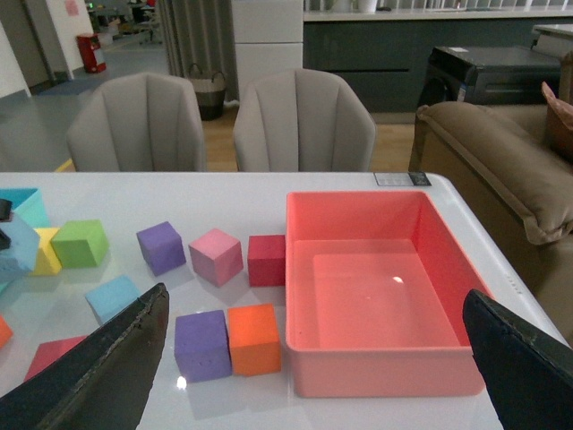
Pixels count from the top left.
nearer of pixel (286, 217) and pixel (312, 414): Pixel (312, 414).
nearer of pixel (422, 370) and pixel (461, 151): Pixel (422, 370).
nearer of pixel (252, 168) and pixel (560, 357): Pixel (560, 357).
